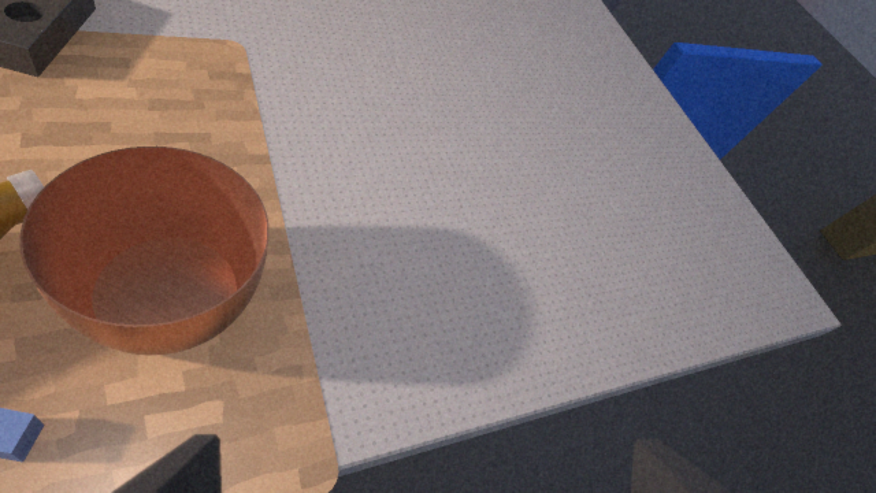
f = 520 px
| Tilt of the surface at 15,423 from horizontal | 0 deg |
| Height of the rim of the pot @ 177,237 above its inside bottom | 0.074 m |
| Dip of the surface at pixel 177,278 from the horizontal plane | 0 deg |
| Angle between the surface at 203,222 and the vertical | 22 deg |
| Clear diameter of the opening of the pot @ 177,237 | 0.119 m |
